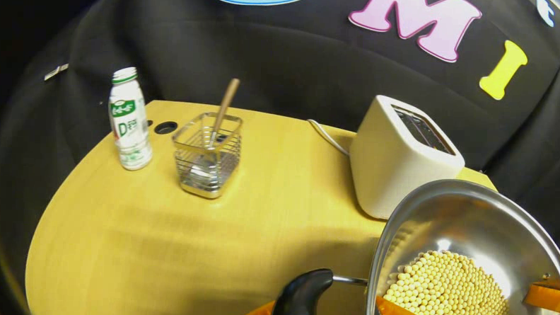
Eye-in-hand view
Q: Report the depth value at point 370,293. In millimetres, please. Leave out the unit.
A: 87
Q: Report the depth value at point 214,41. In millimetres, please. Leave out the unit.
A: 541
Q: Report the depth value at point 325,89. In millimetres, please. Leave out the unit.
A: 634
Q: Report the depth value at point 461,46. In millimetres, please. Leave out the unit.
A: 447
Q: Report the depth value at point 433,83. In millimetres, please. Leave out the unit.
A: 558
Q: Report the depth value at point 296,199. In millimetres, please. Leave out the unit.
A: 360
